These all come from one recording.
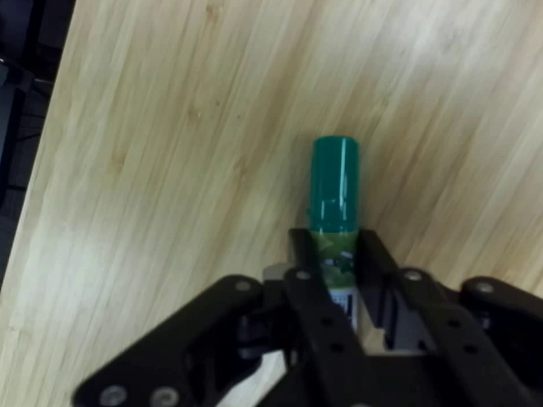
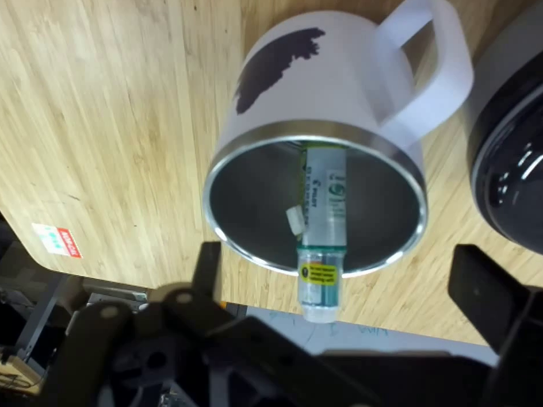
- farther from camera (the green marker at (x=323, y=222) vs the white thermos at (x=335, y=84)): The green marker
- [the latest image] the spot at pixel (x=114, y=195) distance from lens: 13.1 inches
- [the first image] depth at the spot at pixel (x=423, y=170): 6.4 inches
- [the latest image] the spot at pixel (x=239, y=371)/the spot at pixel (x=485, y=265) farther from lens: The spot at pixel (x=485, y=265)
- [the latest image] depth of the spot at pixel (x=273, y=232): 8.2 inches
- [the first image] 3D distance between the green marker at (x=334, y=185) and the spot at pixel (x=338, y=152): 0.5 inches
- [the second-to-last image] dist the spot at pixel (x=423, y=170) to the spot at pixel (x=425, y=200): 0.5 inches
